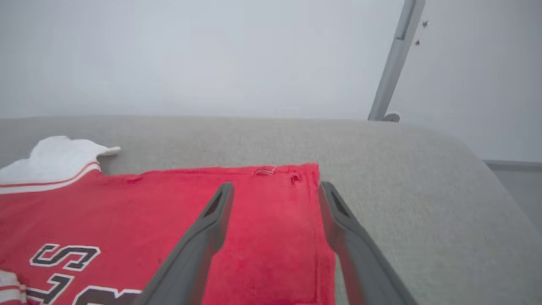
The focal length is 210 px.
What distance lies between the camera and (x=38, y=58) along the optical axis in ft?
1.598

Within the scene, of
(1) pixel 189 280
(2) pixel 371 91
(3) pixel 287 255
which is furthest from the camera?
(2) pixel 371 91

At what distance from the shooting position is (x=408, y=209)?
0.227m

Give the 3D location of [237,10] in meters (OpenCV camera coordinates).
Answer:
(-0.065, -0.282, 0.411)

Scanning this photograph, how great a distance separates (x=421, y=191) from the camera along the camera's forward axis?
0.246m

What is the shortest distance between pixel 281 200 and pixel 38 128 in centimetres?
50.7

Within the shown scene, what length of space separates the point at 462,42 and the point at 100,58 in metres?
0.821

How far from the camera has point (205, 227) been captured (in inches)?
3.05

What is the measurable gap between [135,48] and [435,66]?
0.691 m

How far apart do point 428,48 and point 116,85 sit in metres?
0.754

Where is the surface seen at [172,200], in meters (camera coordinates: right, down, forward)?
(-0.112, 0.057, 0.240)

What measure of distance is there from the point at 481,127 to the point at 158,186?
808 mm

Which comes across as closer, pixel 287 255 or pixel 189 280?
pixel 189 280

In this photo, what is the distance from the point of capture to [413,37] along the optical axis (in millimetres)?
430

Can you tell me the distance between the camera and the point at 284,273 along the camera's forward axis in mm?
173

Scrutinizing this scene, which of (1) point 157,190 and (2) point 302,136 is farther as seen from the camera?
(2) point 302,136

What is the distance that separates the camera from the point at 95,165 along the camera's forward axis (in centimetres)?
27.8

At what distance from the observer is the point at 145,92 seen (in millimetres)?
541

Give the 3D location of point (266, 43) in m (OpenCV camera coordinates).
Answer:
(-0.006, -0.233, 0.450)

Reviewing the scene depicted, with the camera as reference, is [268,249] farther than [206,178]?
No

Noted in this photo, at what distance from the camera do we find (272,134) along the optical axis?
1.078ft

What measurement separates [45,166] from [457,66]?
0.798 meters

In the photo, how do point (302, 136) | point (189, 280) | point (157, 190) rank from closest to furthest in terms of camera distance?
point (189, 280) < point (157, 190) < point (302, 136)
